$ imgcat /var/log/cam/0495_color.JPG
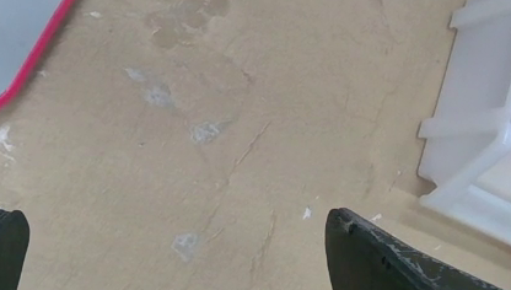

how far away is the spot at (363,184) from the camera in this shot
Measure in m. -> It's 0.372 meters away.
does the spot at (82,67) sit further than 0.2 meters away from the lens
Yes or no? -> yes
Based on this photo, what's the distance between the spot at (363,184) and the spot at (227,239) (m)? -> Looks like 0.105 meters.
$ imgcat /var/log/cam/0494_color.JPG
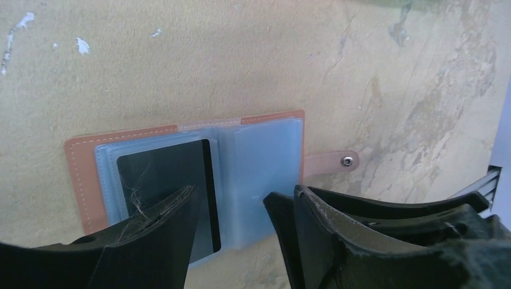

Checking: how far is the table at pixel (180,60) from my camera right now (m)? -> I'd say 0.154 meters.
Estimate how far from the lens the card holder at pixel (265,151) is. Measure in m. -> It's 0.189 meters away.
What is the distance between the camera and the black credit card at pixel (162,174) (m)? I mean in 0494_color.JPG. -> 0.152 meters from the camera.
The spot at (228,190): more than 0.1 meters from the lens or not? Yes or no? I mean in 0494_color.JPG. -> yes
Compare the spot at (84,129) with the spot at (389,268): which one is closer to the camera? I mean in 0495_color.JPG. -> The spot at (389,268) is closer.
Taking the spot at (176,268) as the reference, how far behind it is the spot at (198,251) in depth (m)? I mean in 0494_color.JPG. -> The spot at (198,251) is 0.072 meters farther back.
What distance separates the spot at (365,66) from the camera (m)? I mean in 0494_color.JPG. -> I'd estimate 0.243 meters.
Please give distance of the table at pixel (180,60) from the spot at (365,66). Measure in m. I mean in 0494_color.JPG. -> Just about 0.173 meters.
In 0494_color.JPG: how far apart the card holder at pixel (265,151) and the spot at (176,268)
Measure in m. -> I get 0.103 meters.
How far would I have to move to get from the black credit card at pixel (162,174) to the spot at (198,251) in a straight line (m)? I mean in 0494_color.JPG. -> The distance is about 0.062 meters.
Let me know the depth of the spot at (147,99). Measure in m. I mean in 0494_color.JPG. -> About 0.149 meters from the camera.
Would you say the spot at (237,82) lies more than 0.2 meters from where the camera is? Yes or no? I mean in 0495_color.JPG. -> yes
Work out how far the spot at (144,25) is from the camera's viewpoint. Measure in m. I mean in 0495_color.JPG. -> 0.315 meters or so.
